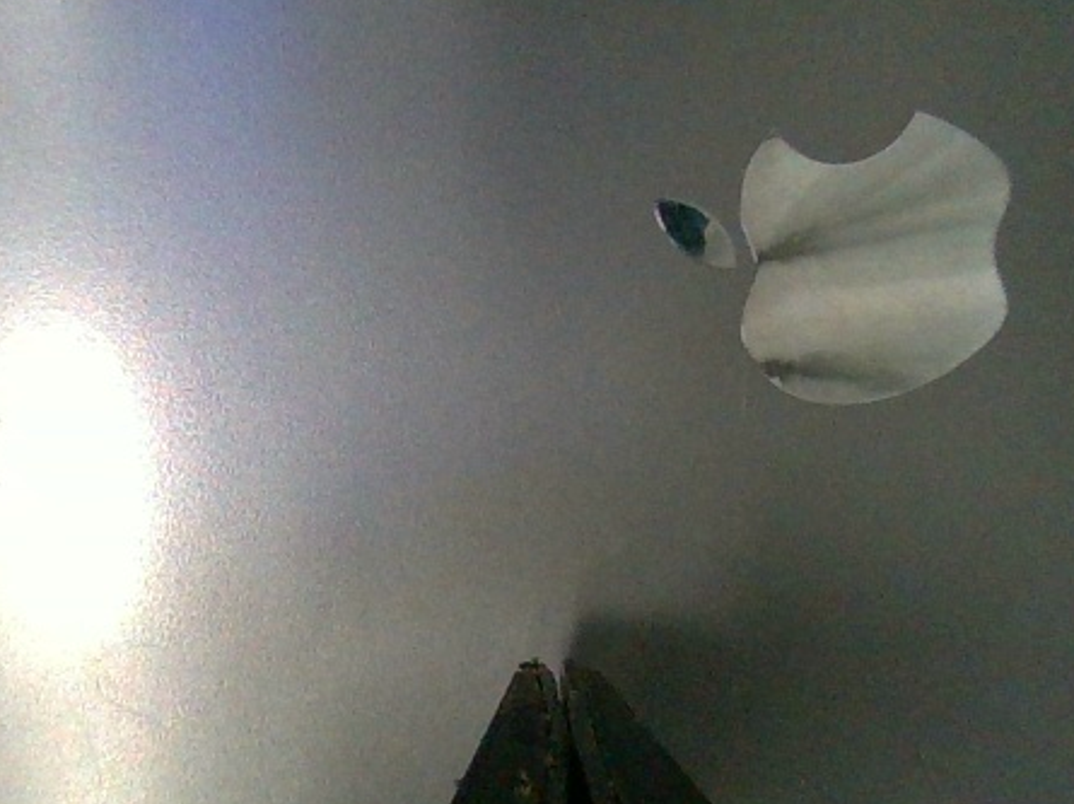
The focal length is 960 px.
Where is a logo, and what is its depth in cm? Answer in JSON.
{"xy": [879, 257], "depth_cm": 10.5}
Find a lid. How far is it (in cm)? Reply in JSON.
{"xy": [310, 373], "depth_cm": 10.6}
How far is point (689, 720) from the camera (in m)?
0.110
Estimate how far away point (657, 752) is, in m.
0.083
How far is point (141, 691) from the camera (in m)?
0.110
